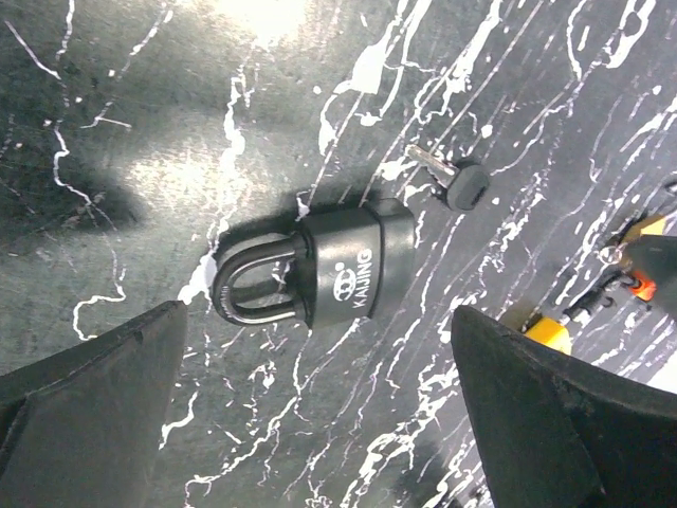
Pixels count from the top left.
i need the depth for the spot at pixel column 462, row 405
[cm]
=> Roughly 39.5 cm
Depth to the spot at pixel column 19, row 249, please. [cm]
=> Roughly 14.9 cm
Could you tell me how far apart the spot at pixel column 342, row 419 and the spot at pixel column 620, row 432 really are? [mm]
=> Roughly 261 mm
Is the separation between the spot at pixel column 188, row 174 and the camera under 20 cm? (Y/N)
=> Y
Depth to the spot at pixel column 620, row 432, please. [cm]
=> Roughly 6.6 cm
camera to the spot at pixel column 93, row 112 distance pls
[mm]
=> Roughly 139 mm
